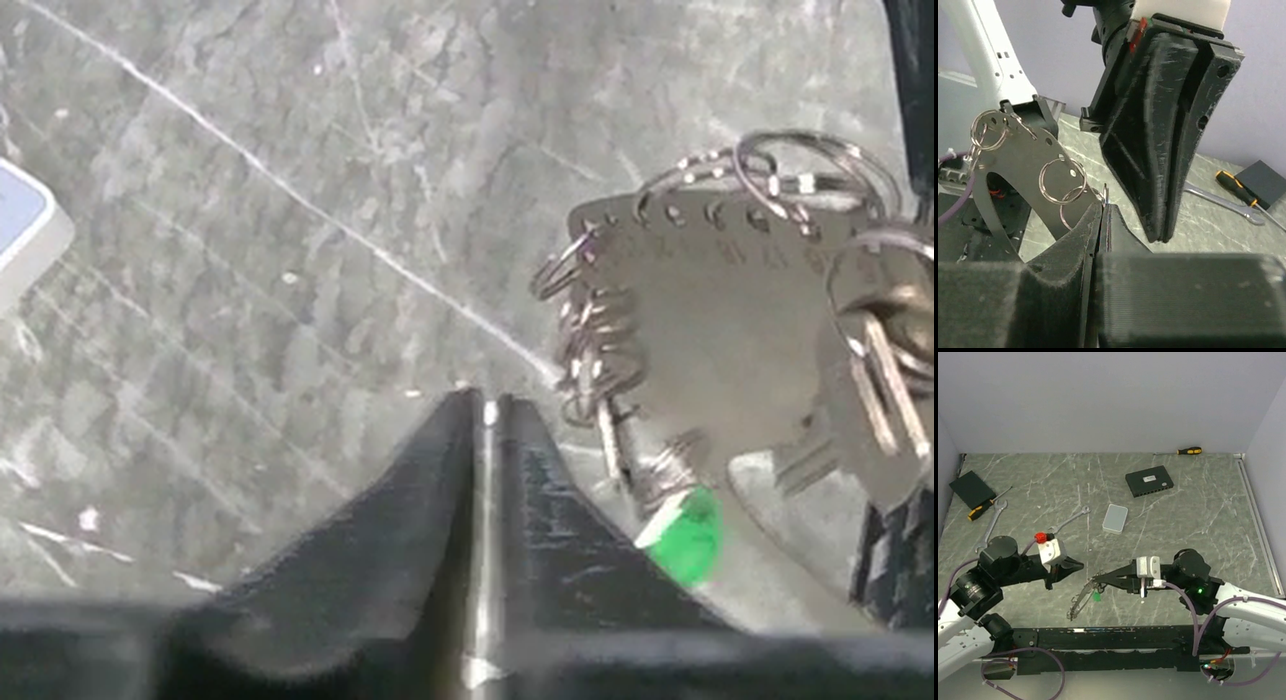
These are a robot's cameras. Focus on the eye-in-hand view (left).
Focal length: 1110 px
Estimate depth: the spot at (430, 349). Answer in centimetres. 41.0
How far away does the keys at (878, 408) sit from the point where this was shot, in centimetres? 13.2
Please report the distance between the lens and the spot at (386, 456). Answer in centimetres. 39.4
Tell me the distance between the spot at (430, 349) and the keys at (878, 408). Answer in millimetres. 285
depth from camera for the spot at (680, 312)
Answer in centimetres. 16.1
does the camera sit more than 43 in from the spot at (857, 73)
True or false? false
